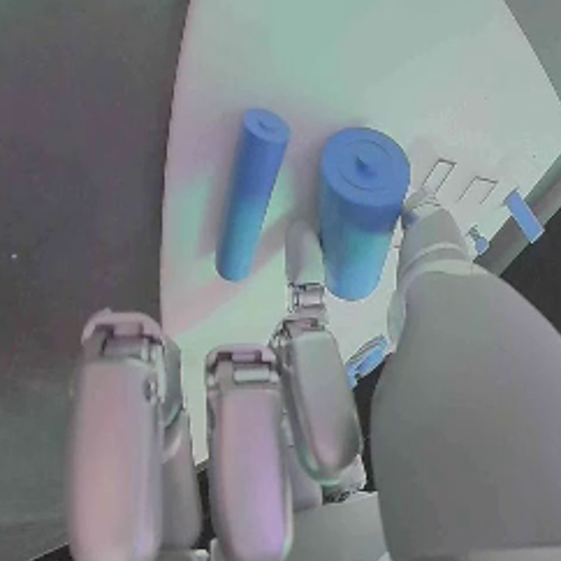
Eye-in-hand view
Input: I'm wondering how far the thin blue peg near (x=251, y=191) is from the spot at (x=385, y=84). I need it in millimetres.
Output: Roughly 58mm in a straight line.
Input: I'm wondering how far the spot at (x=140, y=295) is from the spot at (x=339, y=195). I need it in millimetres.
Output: Roughly 83mm in a straight line.
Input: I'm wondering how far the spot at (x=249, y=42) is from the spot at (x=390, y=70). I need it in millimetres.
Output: Roughly 53mm in a straight line.
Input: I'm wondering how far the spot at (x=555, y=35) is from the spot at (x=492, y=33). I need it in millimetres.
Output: Roughly 70mm in a straight line.
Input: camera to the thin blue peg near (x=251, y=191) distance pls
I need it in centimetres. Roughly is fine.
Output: Roughly 9cm from the viewpoint.
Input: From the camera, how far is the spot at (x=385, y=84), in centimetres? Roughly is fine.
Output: Maybe 10cm.
